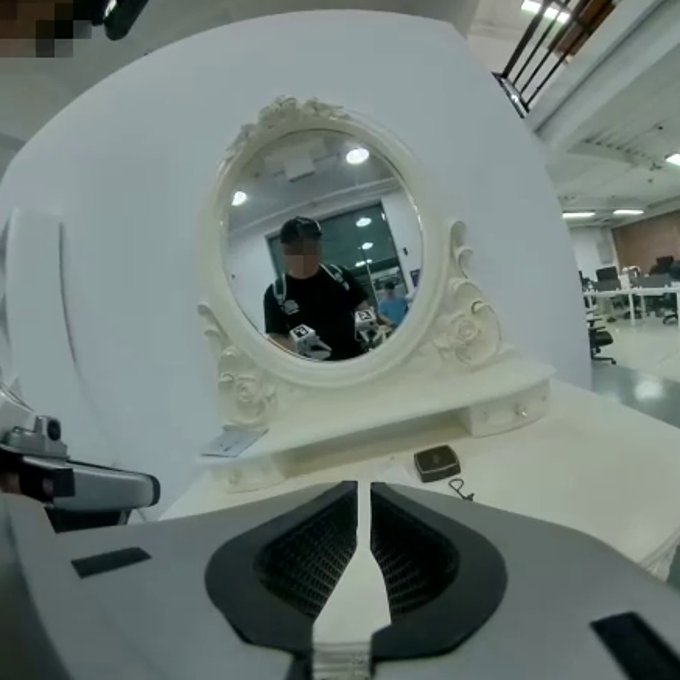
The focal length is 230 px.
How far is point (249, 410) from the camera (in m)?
0.517
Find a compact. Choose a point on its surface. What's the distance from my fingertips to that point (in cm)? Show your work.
Where the fingertips would meet: at (353, 477), depth ≈ 10.7 cm
Compact: at (434, 461), depth ≈ 35.7 cm
Ahead = object depth − fingertip depth = 35.7 − 10.7 = 25.0 cm
Right of the fingertips ≈ 11.5 cm
Down from the fingertips ≈ 9.9 cm
Total distance = √(ahead² + right² + down²) = √(25.0² + 11.5² + 9.9²) = 29.2 cm
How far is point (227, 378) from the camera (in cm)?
50.5
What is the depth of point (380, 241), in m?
0.480
